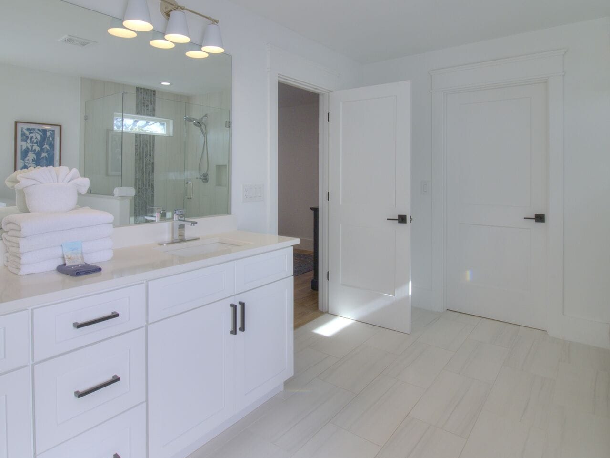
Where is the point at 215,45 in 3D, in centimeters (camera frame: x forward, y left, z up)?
(225, 51, 106)

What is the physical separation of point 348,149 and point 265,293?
1.81 m

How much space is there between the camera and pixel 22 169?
62.7 inches

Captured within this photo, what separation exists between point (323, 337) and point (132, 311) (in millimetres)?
1899

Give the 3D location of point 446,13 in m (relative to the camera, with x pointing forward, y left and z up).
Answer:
(2.72, -0.98, 1.49)

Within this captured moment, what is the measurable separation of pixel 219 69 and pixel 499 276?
2.78 metres

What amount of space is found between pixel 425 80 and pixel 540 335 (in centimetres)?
234

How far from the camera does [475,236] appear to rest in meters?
3.52

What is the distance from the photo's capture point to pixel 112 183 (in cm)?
191

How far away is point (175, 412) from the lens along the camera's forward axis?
1.59 meters

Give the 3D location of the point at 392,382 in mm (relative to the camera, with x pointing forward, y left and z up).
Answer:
(2406, -522, -914)

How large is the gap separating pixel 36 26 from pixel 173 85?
26.8 inches

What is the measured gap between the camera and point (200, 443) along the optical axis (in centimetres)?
177

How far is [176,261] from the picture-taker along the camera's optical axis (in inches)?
65.0

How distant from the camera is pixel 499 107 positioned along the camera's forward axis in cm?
331

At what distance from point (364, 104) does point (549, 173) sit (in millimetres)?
1522

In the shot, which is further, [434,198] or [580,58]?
[434,198]

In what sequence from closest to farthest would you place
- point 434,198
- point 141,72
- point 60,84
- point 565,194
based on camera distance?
point 60,84 < point 141,72 < point 565,194 < point 434,198

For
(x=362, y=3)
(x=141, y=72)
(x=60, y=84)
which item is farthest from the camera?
(x=362, y=3)

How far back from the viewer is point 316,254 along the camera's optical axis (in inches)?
171

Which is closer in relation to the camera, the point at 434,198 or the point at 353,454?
the point at 353,454

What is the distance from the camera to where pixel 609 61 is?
2.80m

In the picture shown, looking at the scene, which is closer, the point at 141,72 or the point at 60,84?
the point at 60,84
